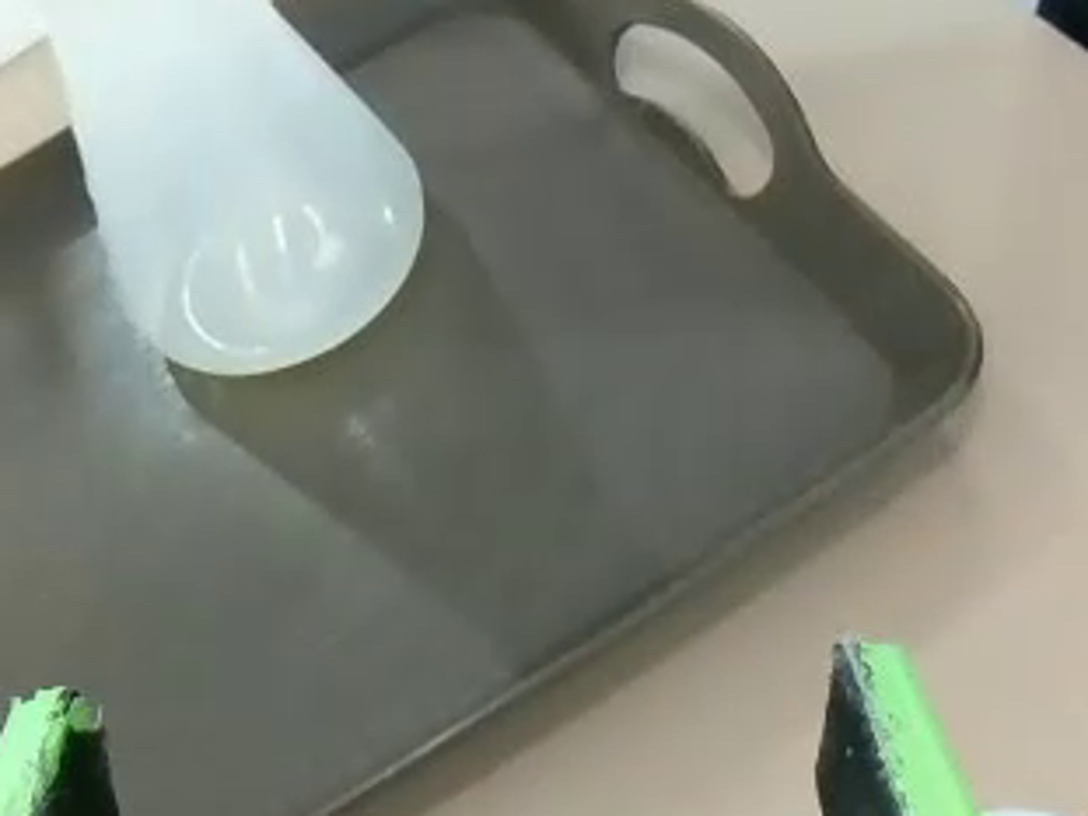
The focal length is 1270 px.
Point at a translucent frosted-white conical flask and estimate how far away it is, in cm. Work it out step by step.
Location: (257, 201)
Endpoints: (89, 178), (325, 63)
Size in pixels = √((325 − 89)² + (178 − 63)²) = 263 px
True size ≈ 7.3 cm
Depth = focal length × true size ÷ size in pixels = 1270 × 7.3 ÷ 263 = 35.3 cm
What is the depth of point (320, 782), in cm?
32.1
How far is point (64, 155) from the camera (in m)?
0.452
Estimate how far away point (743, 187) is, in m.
0.386
